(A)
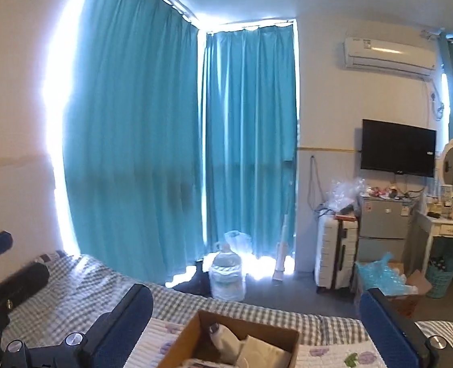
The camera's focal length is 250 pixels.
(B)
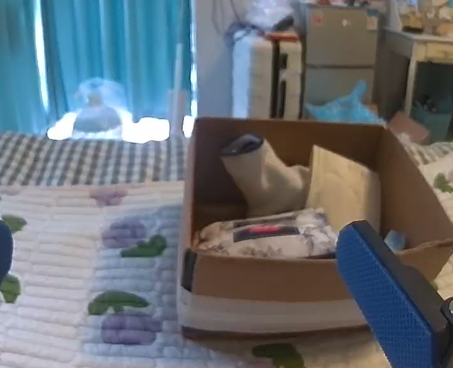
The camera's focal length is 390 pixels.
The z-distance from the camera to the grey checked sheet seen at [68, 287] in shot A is 0.69 m.
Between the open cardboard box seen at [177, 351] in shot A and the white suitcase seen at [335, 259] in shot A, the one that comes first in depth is the open cardboard box.
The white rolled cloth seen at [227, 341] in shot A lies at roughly 0.41 m from the camera.
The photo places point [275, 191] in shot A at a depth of 2.30 m.
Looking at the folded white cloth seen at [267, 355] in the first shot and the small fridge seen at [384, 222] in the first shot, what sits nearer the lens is the folded white cloth.
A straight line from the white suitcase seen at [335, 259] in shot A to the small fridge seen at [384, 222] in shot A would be 0.48 m long.
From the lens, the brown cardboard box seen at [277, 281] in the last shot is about 0.26 m away.
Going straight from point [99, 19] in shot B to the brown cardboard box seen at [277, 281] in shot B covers 2.14 m.
